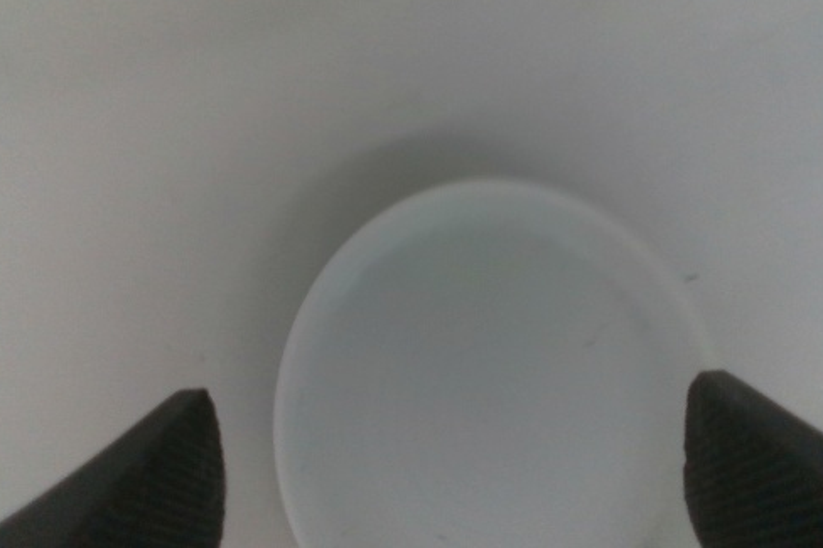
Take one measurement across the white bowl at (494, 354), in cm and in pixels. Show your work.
Physical size ≈ 19.6 cm
Edge pixels: (282, 364), (714, 364)
Apparent size = 714 - 282 = 432 px
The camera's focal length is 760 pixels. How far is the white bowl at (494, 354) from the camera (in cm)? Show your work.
Distance = focal length × physical size / apparent size = 760 × 19.6 / 432 = 34.5 cm
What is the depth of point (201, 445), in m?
0.11
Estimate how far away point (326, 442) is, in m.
0.30
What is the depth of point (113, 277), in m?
0.29
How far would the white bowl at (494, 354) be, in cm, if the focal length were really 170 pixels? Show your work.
Distance = focal length × physical size / apparent size = 170 × 19.6 / 432 = 7.7 cm
